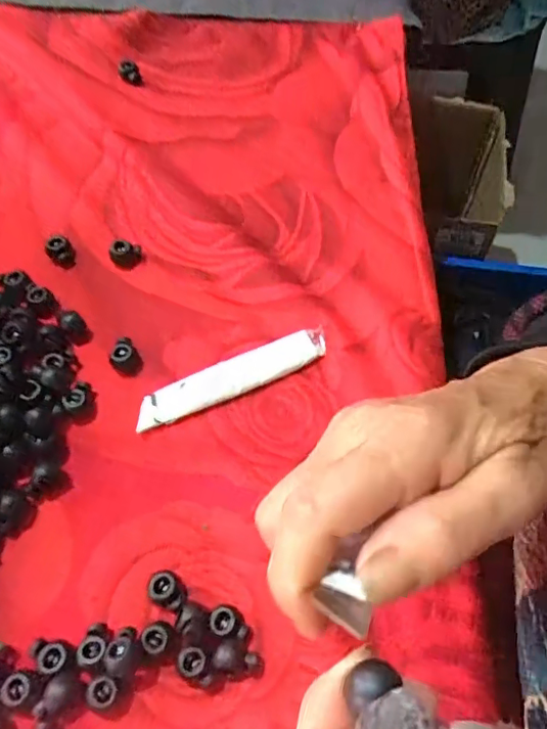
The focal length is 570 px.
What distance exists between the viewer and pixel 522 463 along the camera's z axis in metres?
0.169

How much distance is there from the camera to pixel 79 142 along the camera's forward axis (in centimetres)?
40.9

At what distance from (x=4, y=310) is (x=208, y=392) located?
12.9 cm

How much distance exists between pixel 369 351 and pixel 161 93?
27.7cm

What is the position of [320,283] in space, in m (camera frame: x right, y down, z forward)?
(0.029, -0.050, 0.353)

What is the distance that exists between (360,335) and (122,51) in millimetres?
324

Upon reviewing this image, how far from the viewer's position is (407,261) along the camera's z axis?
1.193ft

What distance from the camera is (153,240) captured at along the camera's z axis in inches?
14.62

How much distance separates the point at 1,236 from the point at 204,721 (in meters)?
0.302

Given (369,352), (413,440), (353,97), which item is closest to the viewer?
(413,440)

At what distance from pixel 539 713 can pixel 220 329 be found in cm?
24.1

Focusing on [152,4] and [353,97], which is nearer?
[353,97]

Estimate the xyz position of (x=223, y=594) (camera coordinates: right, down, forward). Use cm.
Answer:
(-2.4, 11.1, 27.7)

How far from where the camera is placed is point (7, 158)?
40.6 cm

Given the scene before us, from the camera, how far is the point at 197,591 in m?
0.278

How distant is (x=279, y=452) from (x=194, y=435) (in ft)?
0.152

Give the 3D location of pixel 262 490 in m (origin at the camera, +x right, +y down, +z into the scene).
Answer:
(-0.006, 0.065, 0.296)

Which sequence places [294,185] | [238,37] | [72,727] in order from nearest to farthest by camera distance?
[72,727]
[294,185]
[238,37]

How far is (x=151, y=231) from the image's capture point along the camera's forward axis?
1.230 ft

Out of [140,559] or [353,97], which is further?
[353,97]

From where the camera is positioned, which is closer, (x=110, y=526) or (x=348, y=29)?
(x=110, y=526)

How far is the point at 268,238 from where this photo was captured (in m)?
0.369

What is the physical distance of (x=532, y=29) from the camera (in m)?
0.864
